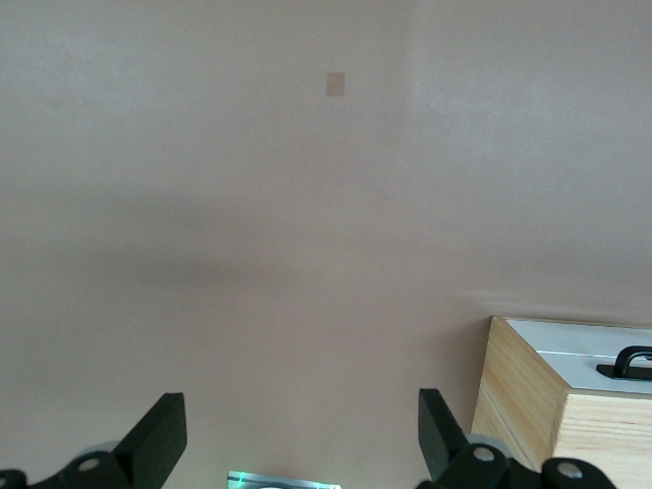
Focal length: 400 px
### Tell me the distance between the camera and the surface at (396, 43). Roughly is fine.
512 mm.

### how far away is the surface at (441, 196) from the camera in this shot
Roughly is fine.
558 mm.

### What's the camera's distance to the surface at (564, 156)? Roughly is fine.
541 mm.

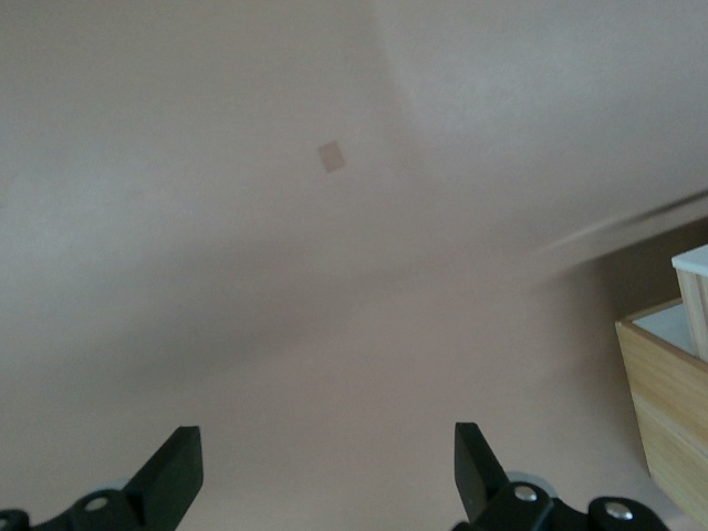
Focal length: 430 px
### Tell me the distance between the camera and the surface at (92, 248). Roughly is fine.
492 mm.

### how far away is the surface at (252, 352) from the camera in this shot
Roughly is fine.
529 mm.

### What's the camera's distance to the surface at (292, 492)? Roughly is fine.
579 mm.

